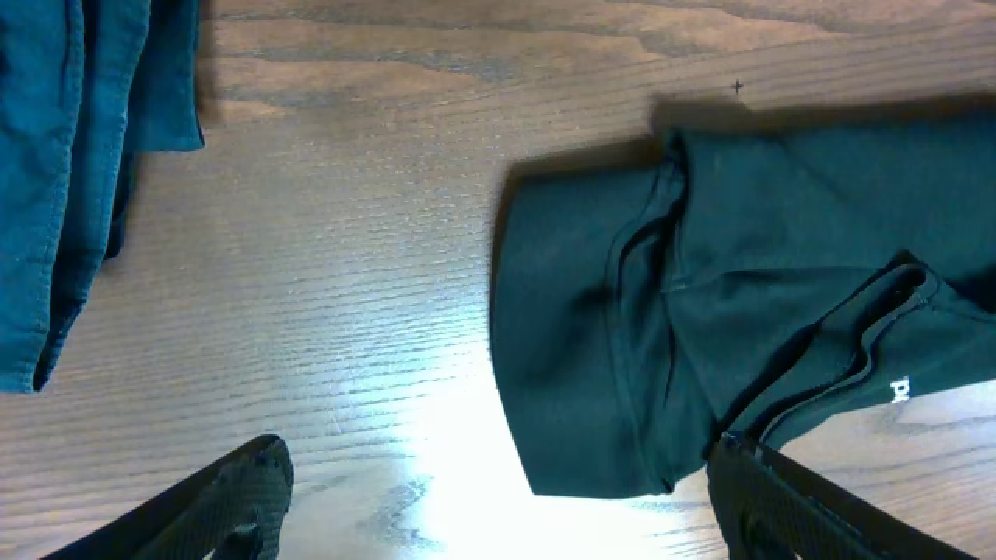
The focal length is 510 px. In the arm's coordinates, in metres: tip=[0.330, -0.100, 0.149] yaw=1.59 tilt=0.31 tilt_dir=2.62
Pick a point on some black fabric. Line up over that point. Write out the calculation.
Black fabric: at (744, 285)
Going straight down, the gripper lands at: (447, 288)
Gap right in the picture ≈ 0.152 m
Gap up in the picture ≈ 0.000 m
Picture right, in the arm's axes = (cos(yaw), sin(yaw)) = (cos(1.59), sin(1.59)) = (-0.019, 1.000)
Picture up, in the arm's axes = (-sin(yaw), cos(yaw)) = (-1.000, -0.019)
Move = gap right × picture right + gap up × picture up = 0.152 × (-0.019, 1.000) + 0.000 × (-1.000, -0.019) = (-0.003, 0.152) m
Target = tip + move = (0.330, -0.100) + (-0.003, 0.152) = (0.327, 0.052) m
Distance to move = √((-0.003)² + 0.152²) = 0.152 m
Lined up before the move (within 0.02 m)? 0.152 ≥ 0.02, so no
